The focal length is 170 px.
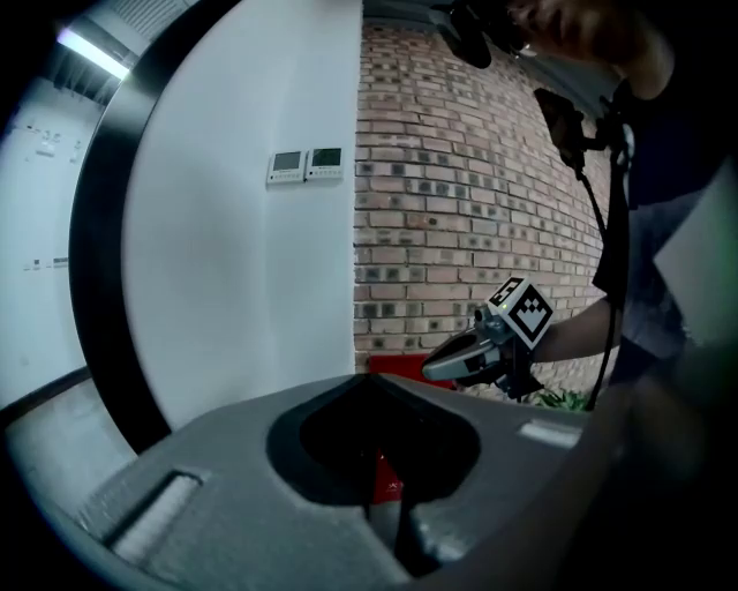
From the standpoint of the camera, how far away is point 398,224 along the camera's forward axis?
1.811 feet

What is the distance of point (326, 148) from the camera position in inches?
13.21

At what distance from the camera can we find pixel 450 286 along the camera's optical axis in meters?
0.58

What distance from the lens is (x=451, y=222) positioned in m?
0.55

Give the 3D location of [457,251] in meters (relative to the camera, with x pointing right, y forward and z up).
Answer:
(0.314, 0.568, 0.139)

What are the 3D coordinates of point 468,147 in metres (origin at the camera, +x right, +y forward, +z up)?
(0.394, 0.510, 0.561)

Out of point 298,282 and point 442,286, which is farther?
point 442,286

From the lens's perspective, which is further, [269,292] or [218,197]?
[269,292]

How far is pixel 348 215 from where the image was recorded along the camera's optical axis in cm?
37.2

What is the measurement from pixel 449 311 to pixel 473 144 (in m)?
0.67

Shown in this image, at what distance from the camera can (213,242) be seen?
0.22 meters

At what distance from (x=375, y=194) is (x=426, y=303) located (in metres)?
0.41

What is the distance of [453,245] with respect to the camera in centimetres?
56.5

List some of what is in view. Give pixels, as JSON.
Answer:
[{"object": "black band", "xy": [97, 287]}, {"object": "green plant", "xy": [565, 401]}]

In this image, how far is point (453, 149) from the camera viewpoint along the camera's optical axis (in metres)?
0.51

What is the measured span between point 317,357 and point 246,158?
0.47 meters

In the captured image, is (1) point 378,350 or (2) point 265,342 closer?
(2) point 265,342

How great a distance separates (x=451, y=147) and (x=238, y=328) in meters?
0.86
